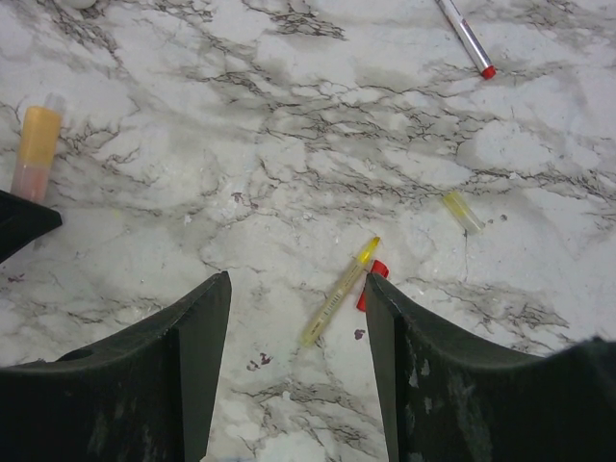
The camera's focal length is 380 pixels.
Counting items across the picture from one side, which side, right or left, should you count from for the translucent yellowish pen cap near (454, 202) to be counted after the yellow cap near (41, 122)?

left

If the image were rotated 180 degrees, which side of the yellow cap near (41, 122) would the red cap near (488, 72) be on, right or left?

left

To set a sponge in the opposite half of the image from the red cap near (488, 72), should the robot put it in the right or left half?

left

